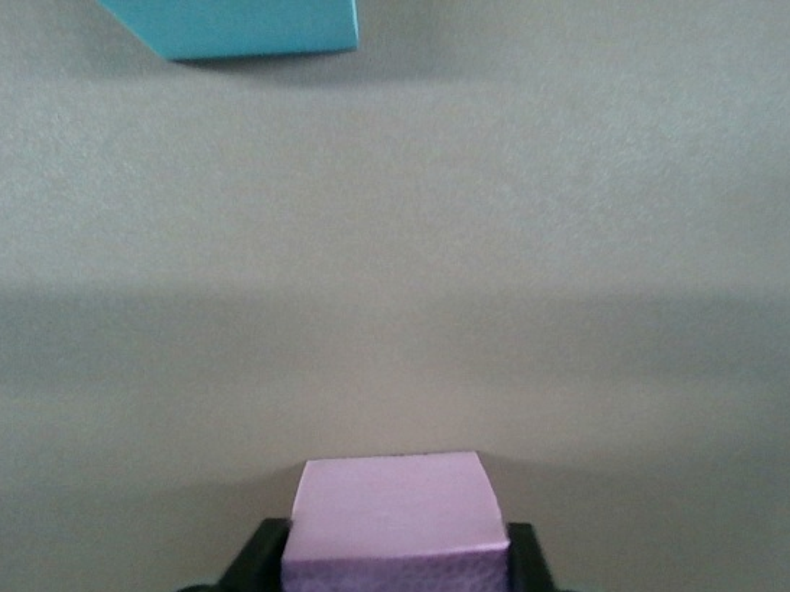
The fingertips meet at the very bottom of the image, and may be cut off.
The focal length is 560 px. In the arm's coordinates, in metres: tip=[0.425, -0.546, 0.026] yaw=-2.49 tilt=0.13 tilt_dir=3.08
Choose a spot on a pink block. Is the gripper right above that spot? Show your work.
Pink block: at (395, 555)
Spot straight below the gripper: (396, 564)
Offset right in the picture ≈ -0.001 m
Offset up in the picture ≈ 0.020 m
Picture right, in the arm's axes = (cos(yaw), sin(yaw)) = (cos(-2.49), sin(-2.49)) = (-0.795, -0.606)
Picture up, in the arm's axes = (-sin(yaw), cos(yaw)) = (0.606, -0.795)
Move = offset right × picture right + offset up × picture up = -0.001 × (-0.795, -0.606) + 0.020 × (0.606, -0.795) = (0.013, -0.015) m
Goal = tip + move = (0.425, -0.546) + (0.013, -0.015) = (0.438, -0.561) m
Length of the move = √(0.013² + (-0.015)²) = 0.01985 m
Lined up (within 0.02 m)? 0.01985 < 0.02, so yes
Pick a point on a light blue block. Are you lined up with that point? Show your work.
Light blue block: at (241, 26)
Spot straight below the gripper: (396, 564)
Offset right in the picture ≈ -0.037 m
Offset up in the picture ≈ 0.151 m
Picture right, in the arm's axes = (cos(yaw), sin(yaw)) = (cos(-2.49), sin(-2.49)) = (-0.795, -0.606)
Picture up, in the arm's axes = (-sin(yaw), cos(yaw)) = (0.606, -0.795)
Move = offset right × picture right + offset up × picture up = -0.037 × (-0.795, -0.606) + 0.151 × (0.606, -0.795) = (0.121, -0.098) m
Goal = tip + move = (0.425, -0.546) + (0.121, -0.098) = (0.546, -0.644) m
Length of the move = √(0.121² + (-0.098)²) = 0.156 m
Lined up (within 0.02 m)? 0.156 ≥ 0.02, so no
